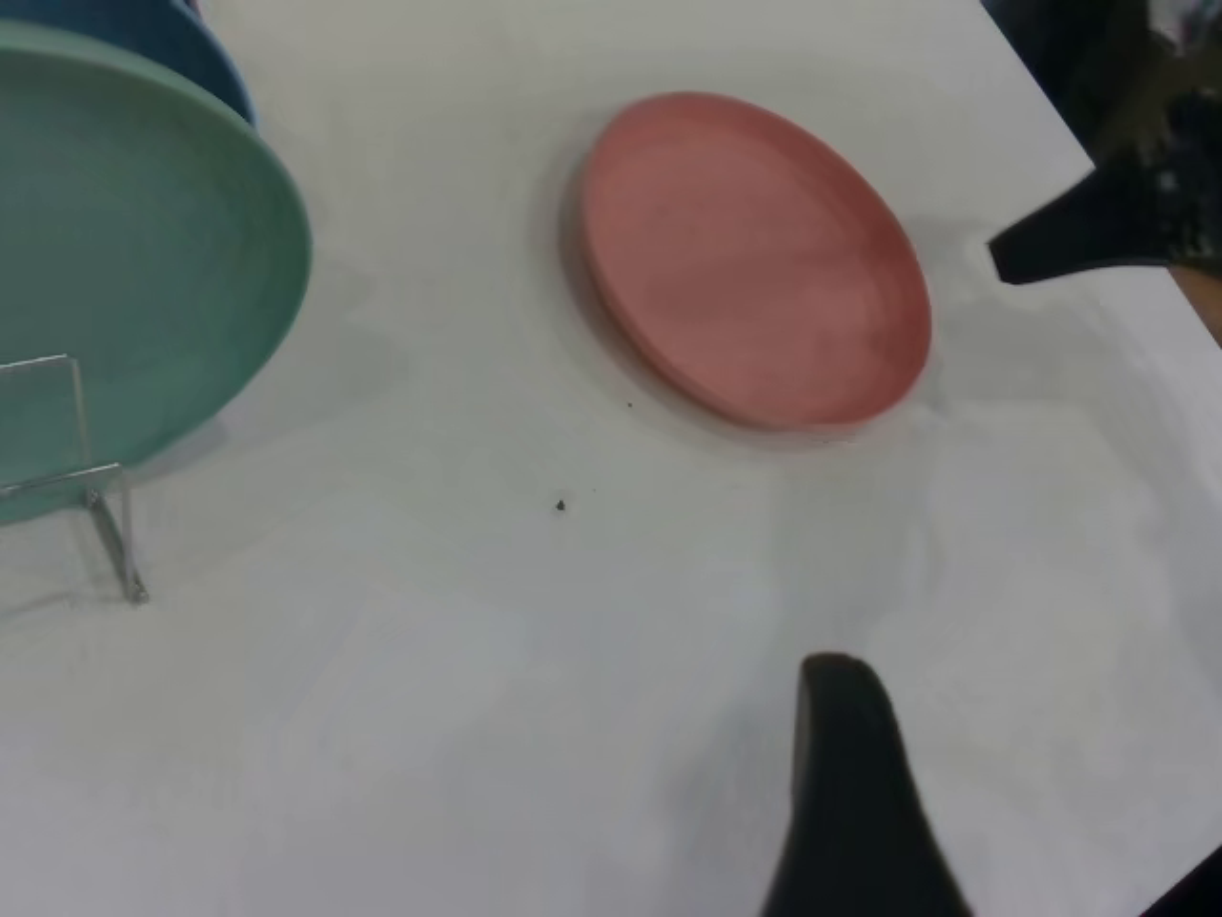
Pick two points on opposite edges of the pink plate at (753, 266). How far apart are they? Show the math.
Real span: about 19.8 cm
Edge pixels: (610, 124), (891, 405)
Span in pixels = sqrt((891 - 610)^2 + (405 - 124)^2) = 397 px
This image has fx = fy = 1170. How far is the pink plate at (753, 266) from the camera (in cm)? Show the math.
Depth = focal length * real span / span in pixels = 1170 * 19.8 / 397 = 58.4 cm
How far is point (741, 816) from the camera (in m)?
0.457
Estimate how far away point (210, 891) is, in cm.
36.5
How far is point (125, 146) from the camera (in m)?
0.296
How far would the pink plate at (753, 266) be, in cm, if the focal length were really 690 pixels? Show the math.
Depth = focal length * real span / span in pixels = 690 * 19.8 / 397 = 34.4 cm
